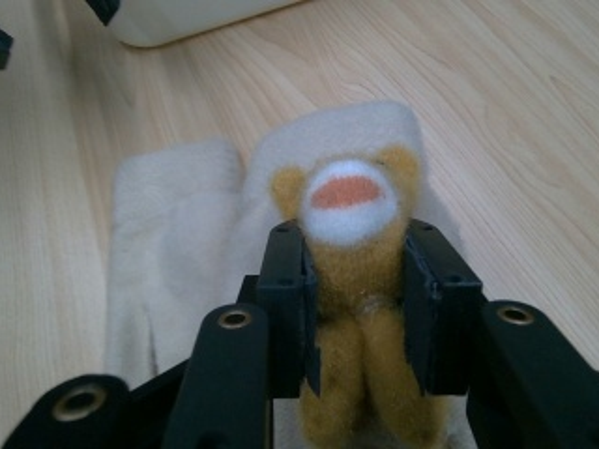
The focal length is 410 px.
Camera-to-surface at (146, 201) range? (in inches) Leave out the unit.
9.3
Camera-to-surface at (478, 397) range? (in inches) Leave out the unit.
2.8
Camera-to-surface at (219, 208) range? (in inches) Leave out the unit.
8.6
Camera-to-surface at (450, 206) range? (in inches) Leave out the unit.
9.6
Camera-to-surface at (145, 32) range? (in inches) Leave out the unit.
12.5
